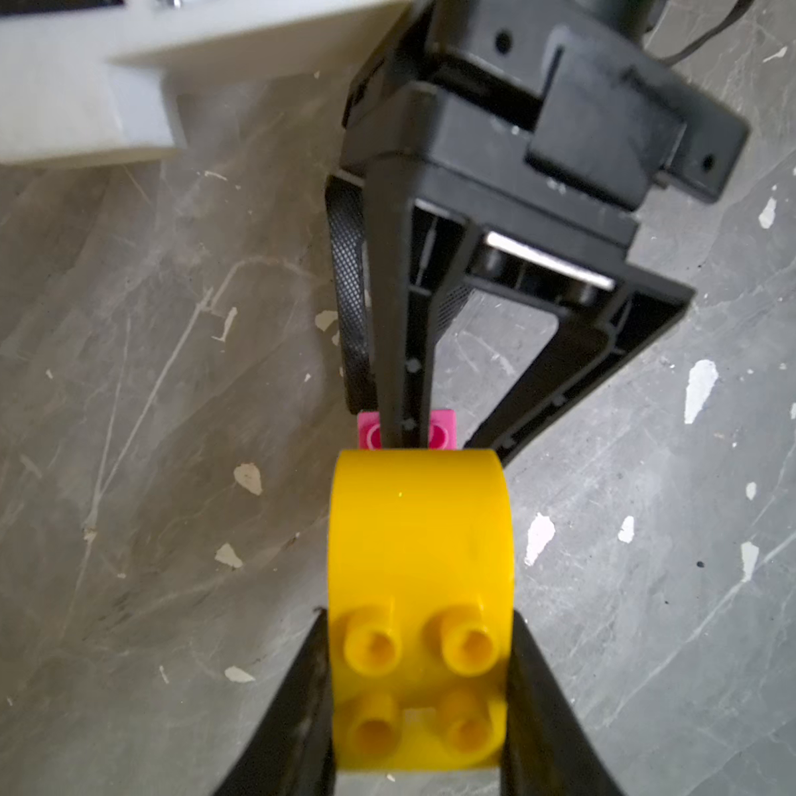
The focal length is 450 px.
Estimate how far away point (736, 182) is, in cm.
19.2
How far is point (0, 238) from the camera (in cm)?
17.4
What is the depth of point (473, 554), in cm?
7.4
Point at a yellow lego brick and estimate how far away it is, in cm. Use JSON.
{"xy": [420, 573], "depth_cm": 7.3}
